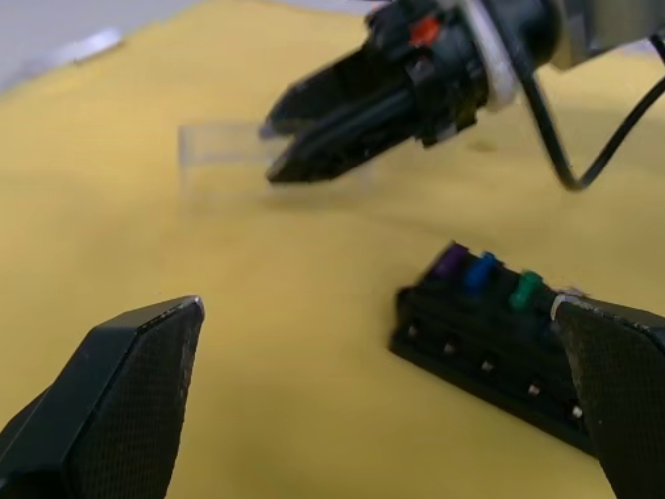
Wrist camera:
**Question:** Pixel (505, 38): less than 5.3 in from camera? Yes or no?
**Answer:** no

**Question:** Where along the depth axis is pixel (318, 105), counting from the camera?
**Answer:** Approximately 10.7 in.

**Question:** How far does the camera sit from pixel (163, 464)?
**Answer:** 3.1 in from the camera.

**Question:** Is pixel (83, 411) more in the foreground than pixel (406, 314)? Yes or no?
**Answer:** yes

